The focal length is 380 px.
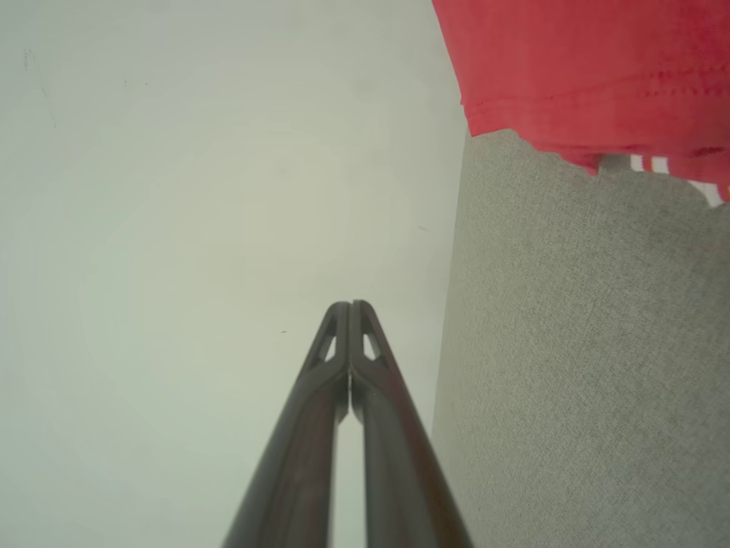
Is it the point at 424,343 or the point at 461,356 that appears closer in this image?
the point at 461,356

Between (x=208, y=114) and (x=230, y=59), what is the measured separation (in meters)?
0.071

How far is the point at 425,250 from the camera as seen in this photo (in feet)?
1.935

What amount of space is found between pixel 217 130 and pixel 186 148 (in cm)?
5.1

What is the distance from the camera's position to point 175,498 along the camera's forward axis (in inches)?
30.40

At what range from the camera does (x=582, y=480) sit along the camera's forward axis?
0.604 ft

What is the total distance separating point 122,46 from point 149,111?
0.075 m

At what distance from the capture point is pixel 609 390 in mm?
167

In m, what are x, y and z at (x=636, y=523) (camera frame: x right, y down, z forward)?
(0.118, 0.108, 0.150)

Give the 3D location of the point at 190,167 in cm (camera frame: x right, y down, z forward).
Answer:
(-23.9, -14.6, 52.2)

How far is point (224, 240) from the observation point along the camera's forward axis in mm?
567

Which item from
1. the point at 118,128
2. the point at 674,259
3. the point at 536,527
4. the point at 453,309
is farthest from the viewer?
the point at 118,128

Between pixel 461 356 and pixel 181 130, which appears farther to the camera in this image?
pixel 181 130

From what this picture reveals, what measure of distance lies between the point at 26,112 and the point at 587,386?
2.224 feet

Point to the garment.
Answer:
(637, 76)

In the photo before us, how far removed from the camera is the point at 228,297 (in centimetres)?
60.5

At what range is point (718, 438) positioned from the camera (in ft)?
0.391

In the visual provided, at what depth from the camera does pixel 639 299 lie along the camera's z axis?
15.2 centimetres
